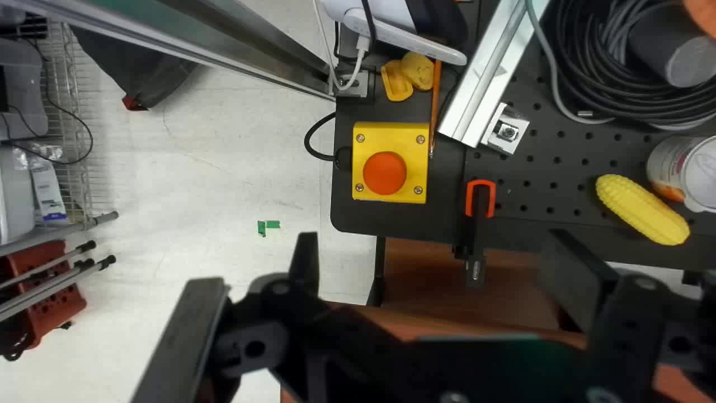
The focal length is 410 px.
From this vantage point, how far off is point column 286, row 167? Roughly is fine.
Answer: about 48 inches
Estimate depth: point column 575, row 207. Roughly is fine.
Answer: about 16 inches
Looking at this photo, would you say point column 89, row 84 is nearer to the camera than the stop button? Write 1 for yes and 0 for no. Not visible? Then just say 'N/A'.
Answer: 0
